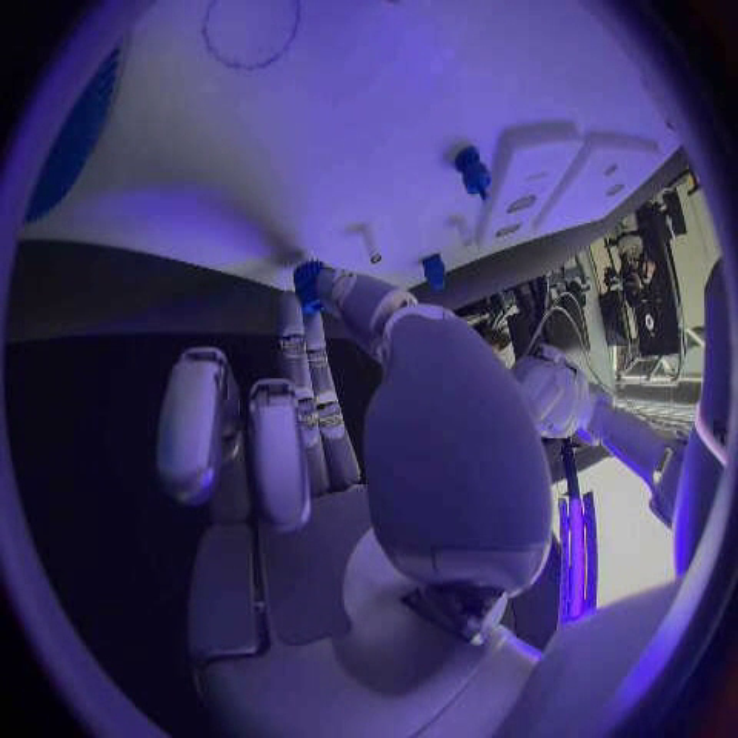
| the point at column 388, row 254 camera distance | 15.5 centimeters. |
| the point at column 279, row 245 depth (from camera) | 10.3 centimeters. |
| the point at column 199, row 220 observed depth | 6.3 centimeters. |
